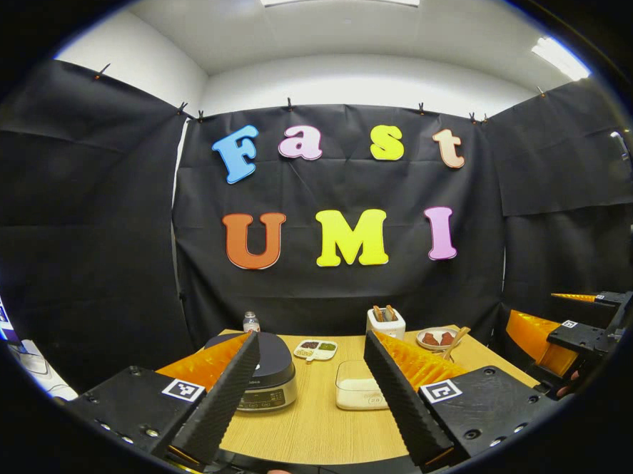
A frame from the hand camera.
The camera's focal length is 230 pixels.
**Who is nearer to the camera, the rice cooker at (267, 374) or the divided seasoning dish at (315, 348)?**
The rice cooker

**In terms of depth, which comes first from the camera: the point at (412, 226) or the white toaster at (386, 324)?**
The white toaster at (386, 324)

**Checking: how far is the point at (325, 244) from my camera right now (inches)?**
41.5 inches

**The small bottle at (251, 322) or the point at (391, 182): which one is nearer the camera?**
The small bottle at (251, 322)

**From this vantage point, how far off is the point at (417, 380) (inches)?**
3.0 inches

**Please compute the straight-line distance between the divided seasoning dish at (315, 348) and the rice cooker at (267, 374). I need it in inches.**
17.9 inches

**How far off is the point at (167, 337) from whoever took this picture (inches)?**
34.4 inches

